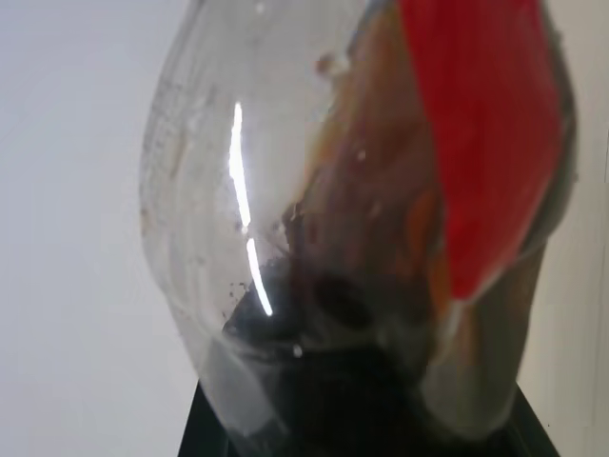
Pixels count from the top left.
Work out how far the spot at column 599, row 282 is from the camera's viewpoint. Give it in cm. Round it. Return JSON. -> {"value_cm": 21}
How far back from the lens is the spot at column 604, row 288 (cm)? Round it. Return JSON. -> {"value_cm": 20}
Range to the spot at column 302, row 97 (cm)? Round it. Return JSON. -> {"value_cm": 19}
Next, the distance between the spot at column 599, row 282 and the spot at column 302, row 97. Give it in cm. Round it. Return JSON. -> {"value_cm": 19}
